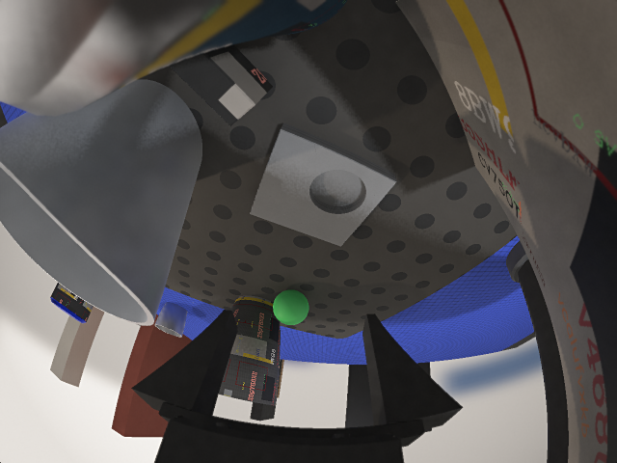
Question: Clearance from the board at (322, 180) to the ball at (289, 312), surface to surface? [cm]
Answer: approx. 9.7 cm

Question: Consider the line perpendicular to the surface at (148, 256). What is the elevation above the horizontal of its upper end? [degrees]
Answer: approx. 6 degrees

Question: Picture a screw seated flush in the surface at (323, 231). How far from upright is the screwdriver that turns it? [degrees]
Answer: approx. 0 degrees

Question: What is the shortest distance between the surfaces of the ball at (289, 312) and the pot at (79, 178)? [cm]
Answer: approx. 14.9 cm

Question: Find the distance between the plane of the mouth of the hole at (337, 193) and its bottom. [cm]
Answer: approx. 0.8 cm

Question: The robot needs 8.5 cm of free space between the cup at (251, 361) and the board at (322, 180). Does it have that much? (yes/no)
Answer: yes

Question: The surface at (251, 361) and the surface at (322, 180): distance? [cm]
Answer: approx. 21.7 cm

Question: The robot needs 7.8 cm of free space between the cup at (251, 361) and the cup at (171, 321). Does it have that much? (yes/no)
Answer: yes

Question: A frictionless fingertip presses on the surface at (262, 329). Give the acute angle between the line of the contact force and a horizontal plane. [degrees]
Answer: approx. 8 degrees

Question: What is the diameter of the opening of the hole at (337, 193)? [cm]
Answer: approx. 3.8 cm

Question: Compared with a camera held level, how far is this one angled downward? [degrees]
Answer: approx. 42 degrees

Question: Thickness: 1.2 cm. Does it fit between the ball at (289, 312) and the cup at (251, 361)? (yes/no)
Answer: yes

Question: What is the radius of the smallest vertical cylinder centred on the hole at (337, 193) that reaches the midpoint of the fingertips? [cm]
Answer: approx. 2.0 cm

